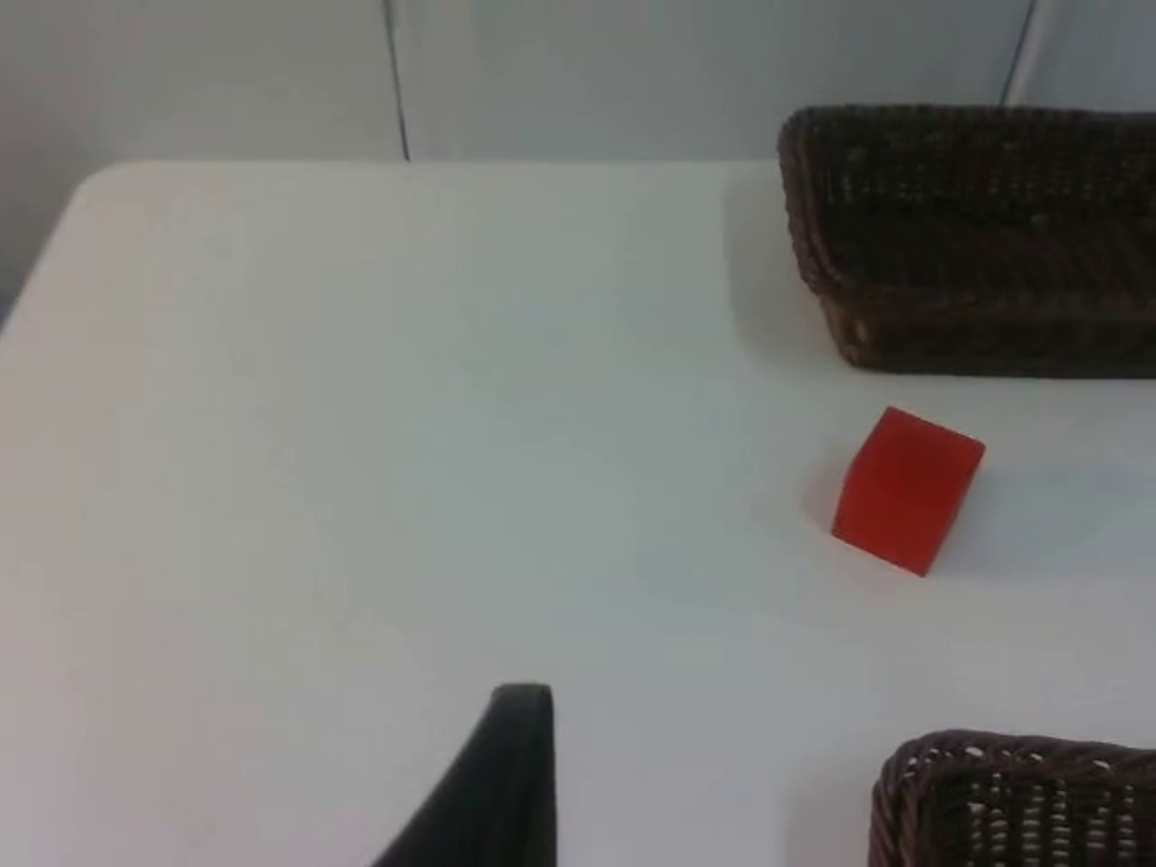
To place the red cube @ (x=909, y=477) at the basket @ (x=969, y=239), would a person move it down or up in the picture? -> up
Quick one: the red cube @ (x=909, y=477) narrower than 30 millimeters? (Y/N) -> N
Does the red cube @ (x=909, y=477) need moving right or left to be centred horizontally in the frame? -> left
